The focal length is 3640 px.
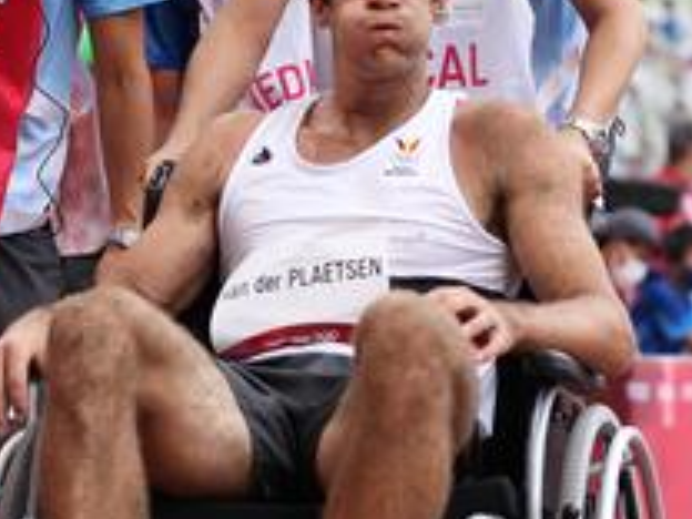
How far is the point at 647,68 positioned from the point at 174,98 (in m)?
33.0

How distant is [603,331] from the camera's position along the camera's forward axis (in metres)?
5.26

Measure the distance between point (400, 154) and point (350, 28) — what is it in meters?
0.21

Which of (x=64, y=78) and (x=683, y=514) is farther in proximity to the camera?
(x=683, y=514)

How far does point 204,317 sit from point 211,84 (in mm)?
644

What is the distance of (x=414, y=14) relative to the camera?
5532 millimetres

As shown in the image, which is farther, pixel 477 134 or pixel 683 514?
pixel 683 514

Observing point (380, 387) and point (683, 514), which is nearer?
point (380, 387)

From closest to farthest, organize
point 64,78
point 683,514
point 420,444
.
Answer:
point 420,444, point 64,78, point 683,514

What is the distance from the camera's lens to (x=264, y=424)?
5.16 m

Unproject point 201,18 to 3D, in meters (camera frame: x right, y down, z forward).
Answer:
(-0.30, -0.50, 7.48)

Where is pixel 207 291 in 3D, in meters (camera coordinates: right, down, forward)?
(-0.22, 0.05, 5.74)

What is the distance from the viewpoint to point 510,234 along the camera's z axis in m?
5.50

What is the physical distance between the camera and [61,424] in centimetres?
495

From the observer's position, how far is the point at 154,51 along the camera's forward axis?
24.5ft

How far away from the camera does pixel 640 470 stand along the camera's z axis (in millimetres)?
5624

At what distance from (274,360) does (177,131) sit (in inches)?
30.4

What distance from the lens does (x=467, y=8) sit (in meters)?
6.29

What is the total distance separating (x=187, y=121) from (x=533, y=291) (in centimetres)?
90

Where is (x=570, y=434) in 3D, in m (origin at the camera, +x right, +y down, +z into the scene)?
(0.33, 0.25, 5.30)

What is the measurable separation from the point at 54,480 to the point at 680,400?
9281 millimetres

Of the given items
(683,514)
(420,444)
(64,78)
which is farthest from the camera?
(683,514)

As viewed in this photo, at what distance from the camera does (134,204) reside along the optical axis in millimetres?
6464
